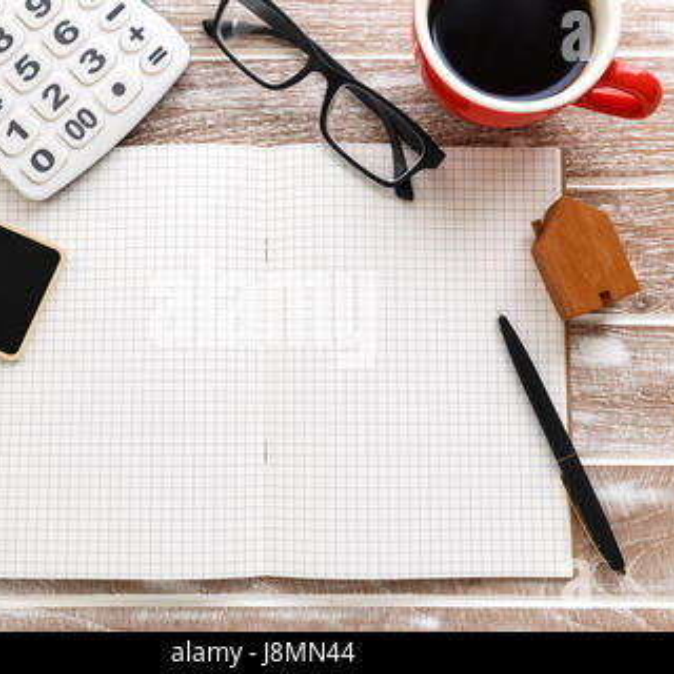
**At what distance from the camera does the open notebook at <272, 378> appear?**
0.581 m

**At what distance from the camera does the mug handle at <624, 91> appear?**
0.537 m

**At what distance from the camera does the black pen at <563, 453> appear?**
0.571 m

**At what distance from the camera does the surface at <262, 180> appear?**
0.590 m

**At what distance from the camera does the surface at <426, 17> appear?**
0.534 m

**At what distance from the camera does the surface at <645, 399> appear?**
0.584 m

